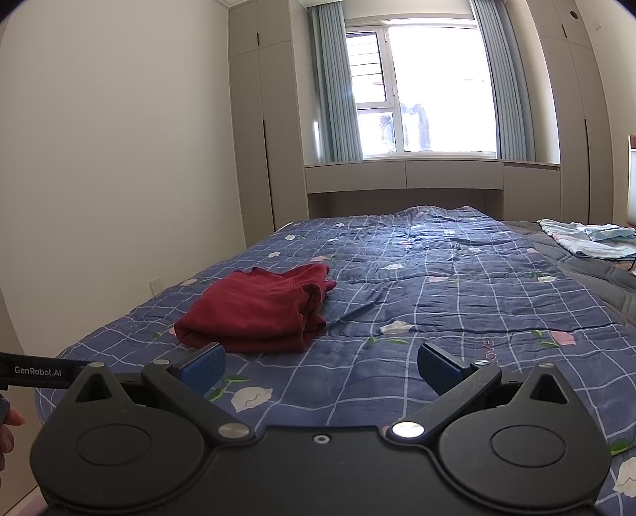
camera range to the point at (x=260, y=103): 1.91 meters
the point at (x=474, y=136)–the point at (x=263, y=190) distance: 1.76 meters
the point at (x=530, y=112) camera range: 1.70 meters
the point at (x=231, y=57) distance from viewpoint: 1.83 meters
